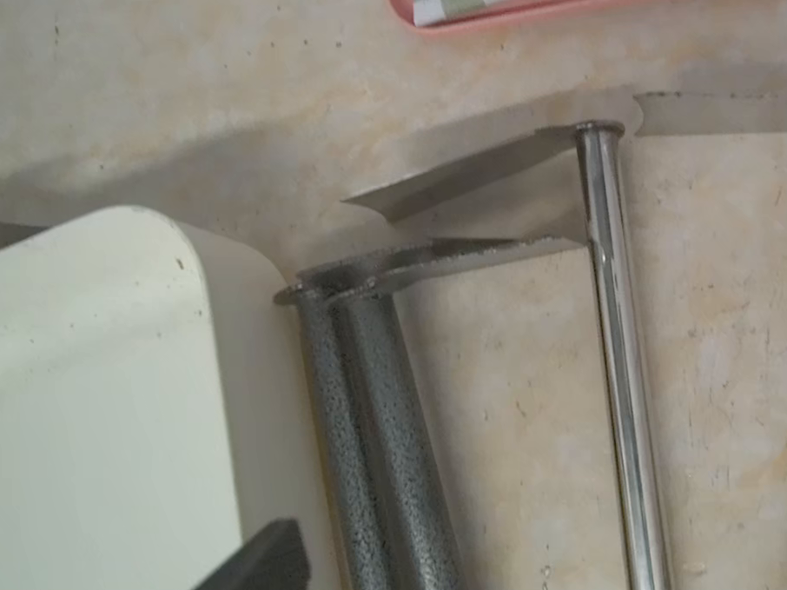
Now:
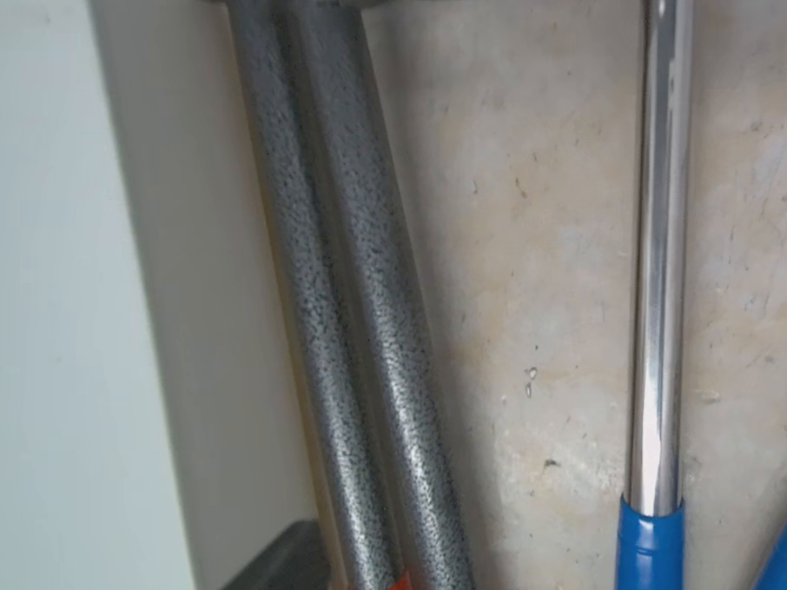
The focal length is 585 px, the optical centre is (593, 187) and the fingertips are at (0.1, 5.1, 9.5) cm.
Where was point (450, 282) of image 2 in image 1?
[472, 499]
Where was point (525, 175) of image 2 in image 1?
[523, 399]
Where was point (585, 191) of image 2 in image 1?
[571, 404]
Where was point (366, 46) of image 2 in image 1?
[396, 318]
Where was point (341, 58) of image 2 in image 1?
[380, 333]
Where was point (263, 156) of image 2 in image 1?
[322, 418]
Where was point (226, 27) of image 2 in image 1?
[296, 322]
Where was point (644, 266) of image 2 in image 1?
[620, 458]
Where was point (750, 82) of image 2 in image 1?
[681, 301]
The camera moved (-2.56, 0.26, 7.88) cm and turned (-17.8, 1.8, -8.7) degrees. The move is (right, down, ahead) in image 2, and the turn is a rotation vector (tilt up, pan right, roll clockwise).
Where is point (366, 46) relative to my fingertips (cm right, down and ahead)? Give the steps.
Same point in image 1: (396, 318)
Lens distortion: small, but non-square pixels can throw off triangulation
Depth by eye ≈ 22.0 cm
Right of the camera ≈ -8.6 cm
Down from the camera ≈ -5.0 cm
From the fingertips = (right, down, depth) - fingertips = (-8.6, -5.0, 22.0) - (0.1, 5.1, 9.5) = (-8.7, -10.1, 12.5) cm
Between the fingers? no
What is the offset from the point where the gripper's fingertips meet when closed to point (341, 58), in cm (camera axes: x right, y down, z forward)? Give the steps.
Same point in image 1: (380, 333)
Lens distortion: small, but non-square pixels can throw off triangulation
Depth by eye ≈ 21.4 cm
Right of the camera ≈ -9.2 cm
Down from the camera ≈ -4.4 cm
From the fingertips = (right, down, depth) - fingertips = (-9.2, -4.4, 21.4) - (0.1, 5.1, 9.5) = (-9.3, -9.5, 11.9) cm
Between the fingers? no
